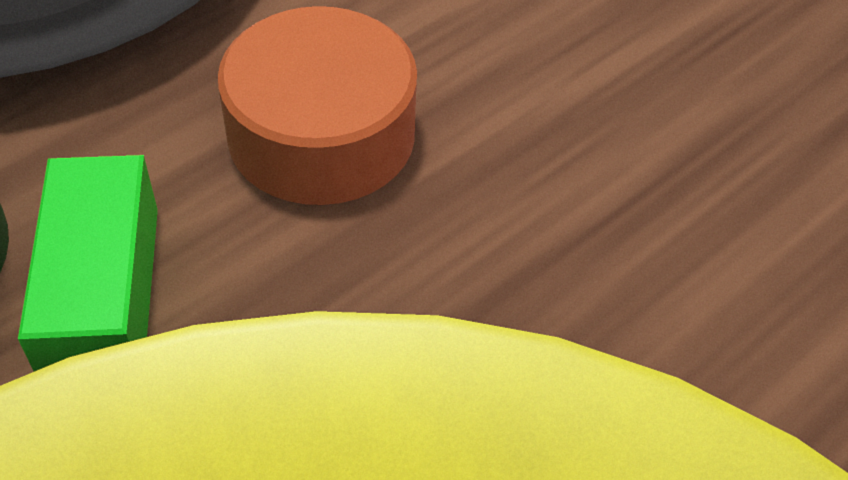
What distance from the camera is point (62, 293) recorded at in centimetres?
21.2

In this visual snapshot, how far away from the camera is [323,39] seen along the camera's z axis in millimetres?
254

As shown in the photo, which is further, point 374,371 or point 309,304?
point 309,304

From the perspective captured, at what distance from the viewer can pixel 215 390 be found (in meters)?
0.200

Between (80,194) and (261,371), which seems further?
(80,194)

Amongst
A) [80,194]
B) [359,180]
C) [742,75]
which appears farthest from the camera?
[742,75]

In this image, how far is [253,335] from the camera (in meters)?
0.203

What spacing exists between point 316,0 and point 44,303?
0.398 feet

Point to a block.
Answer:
(89, 259)

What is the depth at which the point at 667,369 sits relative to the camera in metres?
0.230

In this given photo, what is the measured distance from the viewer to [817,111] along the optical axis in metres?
0.276

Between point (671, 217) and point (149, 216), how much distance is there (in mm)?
117

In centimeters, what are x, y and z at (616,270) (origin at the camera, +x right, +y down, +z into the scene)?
(4.2, 0.7, 24.5)

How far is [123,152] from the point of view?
0.261 meters

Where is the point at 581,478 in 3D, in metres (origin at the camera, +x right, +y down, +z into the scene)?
(0.028, 0.042, 0.197)

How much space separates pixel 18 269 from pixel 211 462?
0.241ft

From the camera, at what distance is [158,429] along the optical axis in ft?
0.646

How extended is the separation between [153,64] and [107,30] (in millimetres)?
17
